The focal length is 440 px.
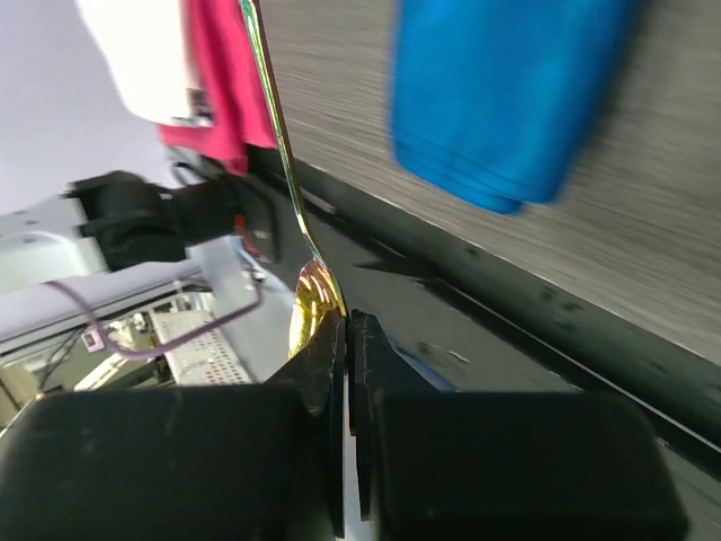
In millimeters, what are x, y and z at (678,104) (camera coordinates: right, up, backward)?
(89, 47, -123)

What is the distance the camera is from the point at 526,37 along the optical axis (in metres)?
0.128

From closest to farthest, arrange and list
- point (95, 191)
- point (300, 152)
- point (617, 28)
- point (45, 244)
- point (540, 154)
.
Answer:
point (617, 28)
point (540, 154)
point (300, 152)
point (45, 244)
point (95, 191)

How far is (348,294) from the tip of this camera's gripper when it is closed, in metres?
0.187

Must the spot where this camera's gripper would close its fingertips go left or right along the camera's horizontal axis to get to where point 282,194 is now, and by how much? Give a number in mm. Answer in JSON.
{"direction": "left", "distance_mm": 67}

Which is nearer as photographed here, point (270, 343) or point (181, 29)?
point (181, 29)

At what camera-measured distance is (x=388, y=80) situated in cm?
22.1

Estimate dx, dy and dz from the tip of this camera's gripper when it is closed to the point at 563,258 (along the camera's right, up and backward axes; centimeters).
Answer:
(8.2, 2.2, -2.2)

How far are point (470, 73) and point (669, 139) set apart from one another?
0.063 m

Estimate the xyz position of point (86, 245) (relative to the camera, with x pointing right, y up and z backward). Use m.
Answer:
(-0.237, 0.021, -0.375)

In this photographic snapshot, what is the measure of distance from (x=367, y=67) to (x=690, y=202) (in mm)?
162

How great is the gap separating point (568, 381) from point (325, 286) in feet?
0.392

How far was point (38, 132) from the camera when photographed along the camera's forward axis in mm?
602

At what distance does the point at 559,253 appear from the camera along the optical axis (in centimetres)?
17.3

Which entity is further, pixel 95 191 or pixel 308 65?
pixel 95 191

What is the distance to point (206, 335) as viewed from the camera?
85.2cm

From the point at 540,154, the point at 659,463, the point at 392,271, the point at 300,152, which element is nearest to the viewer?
the point at 659,463

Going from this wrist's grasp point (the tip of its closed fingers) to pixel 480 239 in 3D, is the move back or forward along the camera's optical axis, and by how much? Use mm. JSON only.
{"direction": "forward", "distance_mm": 55}

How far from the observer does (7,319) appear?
2.215 feet

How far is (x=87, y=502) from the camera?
29 millimetres

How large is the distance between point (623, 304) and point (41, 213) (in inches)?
17.06

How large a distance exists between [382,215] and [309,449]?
0.240m

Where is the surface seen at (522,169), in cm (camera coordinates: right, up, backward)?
(5.1, 3.2, -14.0)

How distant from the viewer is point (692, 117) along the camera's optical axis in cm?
12.2

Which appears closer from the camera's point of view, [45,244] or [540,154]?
[540,154]

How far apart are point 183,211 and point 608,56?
0.396 m

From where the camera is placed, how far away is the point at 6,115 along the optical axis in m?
0.574
